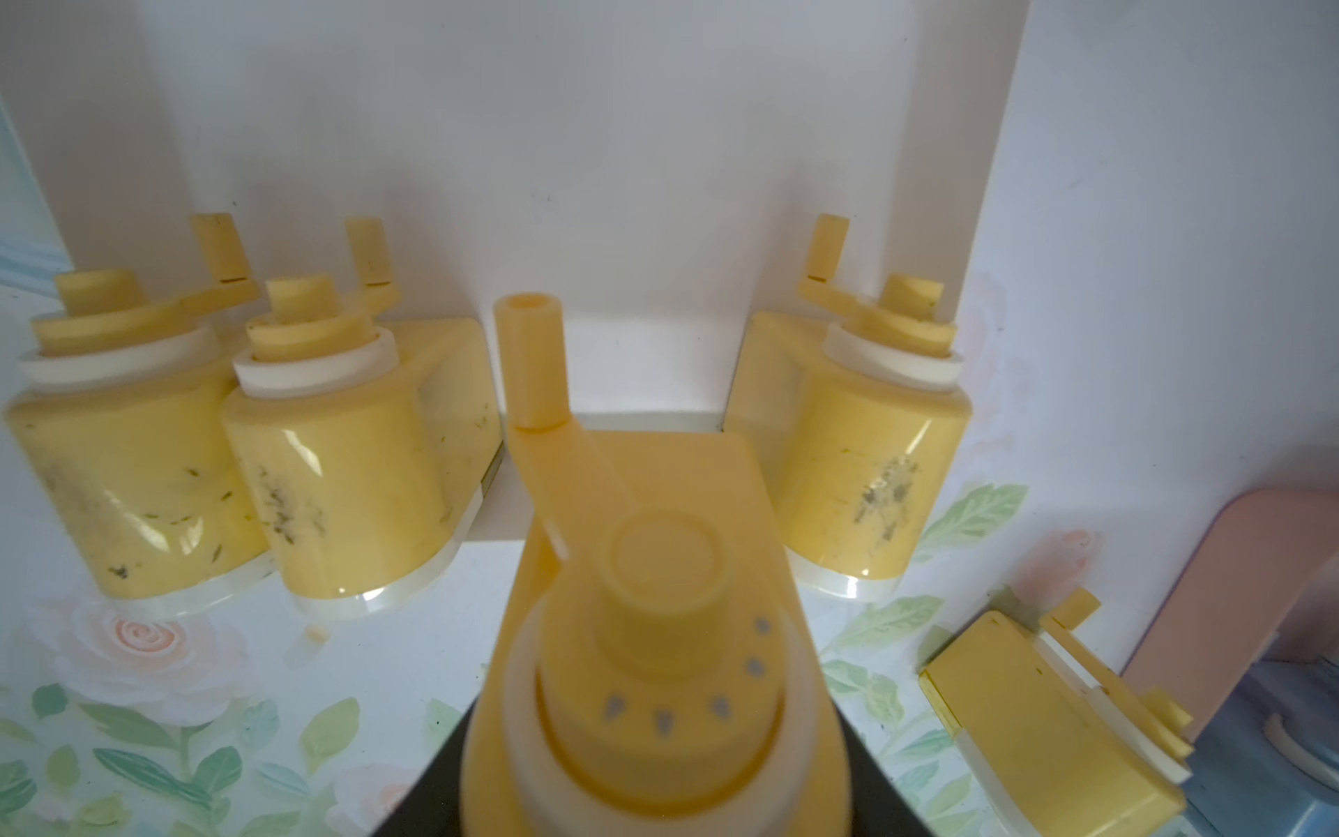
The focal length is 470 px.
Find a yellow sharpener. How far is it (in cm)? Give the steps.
Pixel: (1076, 751)
Edges: (979, 783), (1125, 685)
Apparent size = √((1125 − 979)² + (783 − 685)²) = 176 px
Actual size ≈ 7.7 cm
Distance from the camera = focal length × actual size / apparent size = 470 × 7.7 / 176 = 20.6 cm
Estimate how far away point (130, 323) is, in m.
0.115
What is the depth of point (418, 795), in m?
0.069
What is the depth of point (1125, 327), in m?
0.205
